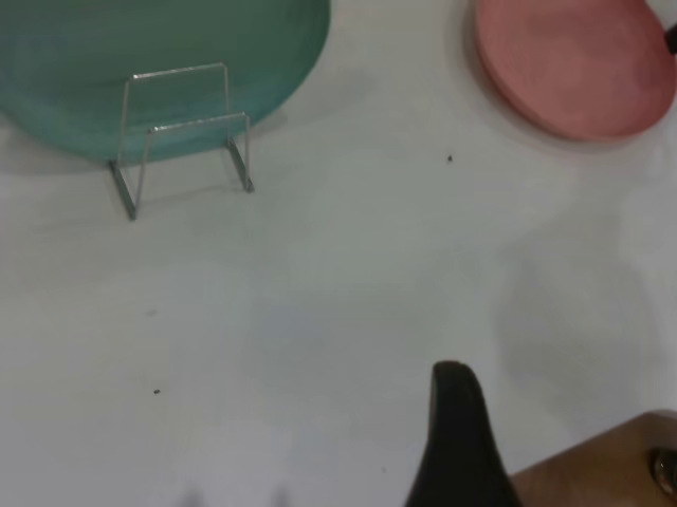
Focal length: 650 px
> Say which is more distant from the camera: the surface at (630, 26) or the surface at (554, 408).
the surface at (630, 26)
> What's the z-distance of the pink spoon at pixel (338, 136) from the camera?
not in this picture
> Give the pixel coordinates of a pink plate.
(577, 63)
